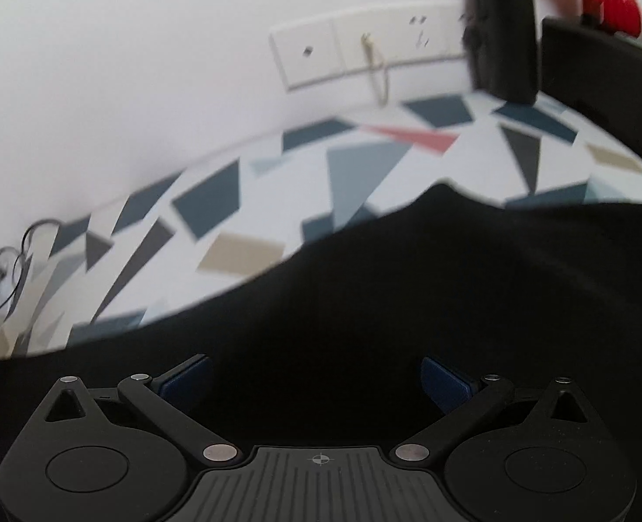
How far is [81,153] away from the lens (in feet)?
1.35

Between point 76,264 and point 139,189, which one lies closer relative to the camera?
point 76,264

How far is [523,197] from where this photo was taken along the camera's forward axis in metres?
0.24

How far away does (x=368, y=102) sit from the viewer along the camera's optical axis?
44.5 cm

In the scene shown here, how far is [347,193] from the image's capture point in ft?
0.98

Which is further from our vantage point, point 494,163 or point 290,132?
point 290,132

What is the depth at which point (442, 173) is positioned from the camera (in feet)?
0.96

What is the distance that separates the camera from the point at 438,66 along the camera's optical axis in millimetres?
408

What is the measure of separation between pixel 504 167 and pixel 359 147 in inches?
6.56

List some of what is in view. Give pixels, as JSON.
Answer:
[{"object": "garment", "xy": [420, 289]}]

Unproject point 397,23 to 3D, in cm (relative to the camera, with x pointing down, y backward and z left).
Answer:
(-33.6, -36.1, -10.7)

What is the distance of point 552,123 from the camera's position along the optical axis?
0.33m

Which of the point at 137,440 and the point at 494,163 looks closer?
the point at 137,440

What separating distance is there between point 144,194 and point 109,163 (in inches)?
3.67

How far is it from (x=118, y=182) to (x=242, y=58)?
289 millimetres

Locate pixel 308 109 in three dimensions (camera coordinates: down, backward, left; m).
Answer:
(-0.223, -0.445, 0.017)

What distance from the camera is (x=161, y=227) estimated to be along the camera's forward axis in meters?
0.36

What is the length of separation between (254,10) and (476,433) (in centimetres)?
47.7
